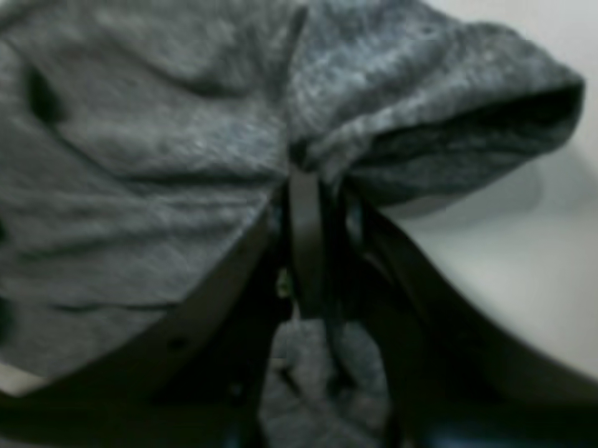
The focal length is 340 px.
Going straight from the surface at (489, 206) to the surface at (490, 209) covers 0.001m.
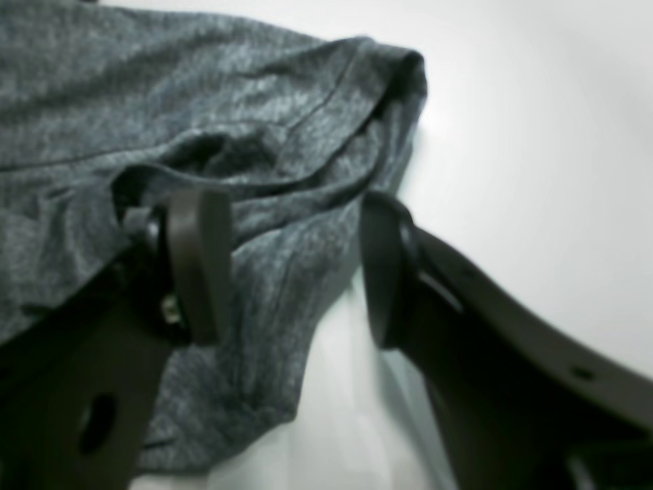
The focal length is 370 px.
Going straight from the surface at (566, 266) to the surface at (617, 31) covers 0.103m.
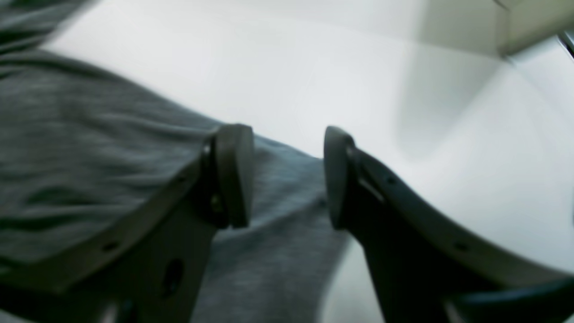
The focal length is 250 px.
Going straight from the surface at (523, 195) to the surface at (52, 61) covers 0.524m.
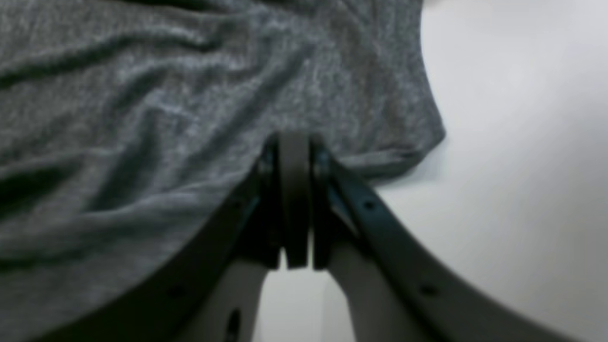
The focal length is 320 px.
Going straight from the surface at (559, 206) to the surface at (603, 284) covers 0.050m.
